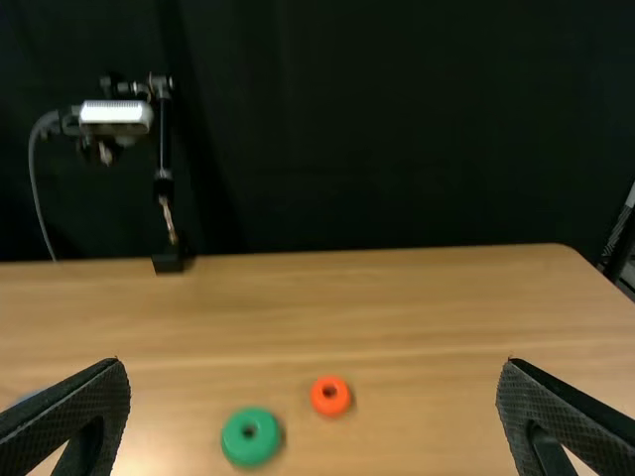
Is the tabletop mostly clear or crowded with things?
The tabletop is mostly clear, with only a few things on it.
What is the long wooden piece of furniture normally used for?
It is a table, normally used for placing things on or working at.
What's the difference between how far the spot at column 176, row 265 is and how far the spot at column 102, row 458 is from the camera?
21.3 in
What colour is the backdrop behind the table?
The backdrop behind the table is black.
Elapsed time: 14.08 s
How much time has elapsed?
14.08 s
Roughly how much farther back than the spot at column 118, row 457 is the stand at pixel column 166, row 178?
9.4 in
